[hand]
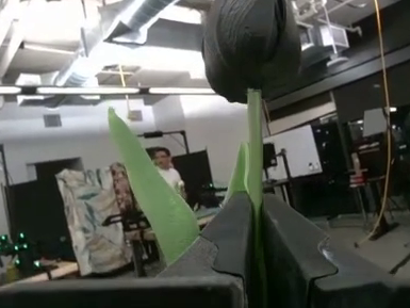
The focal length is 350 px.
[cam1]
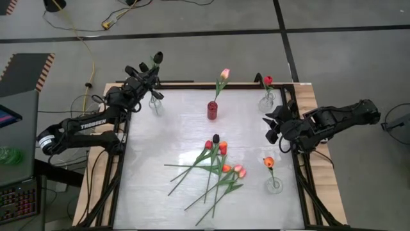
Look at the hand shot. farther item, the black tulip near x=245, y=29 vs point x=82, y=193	point x=82, y=193
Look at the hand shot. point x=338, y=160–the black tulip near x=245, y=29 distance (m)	5.44
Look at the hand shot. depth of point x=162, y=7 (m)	2.69
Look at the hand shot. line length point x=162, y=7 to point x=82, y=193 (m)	2.66
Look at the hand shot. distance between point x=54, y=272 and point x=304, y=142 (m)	4.23
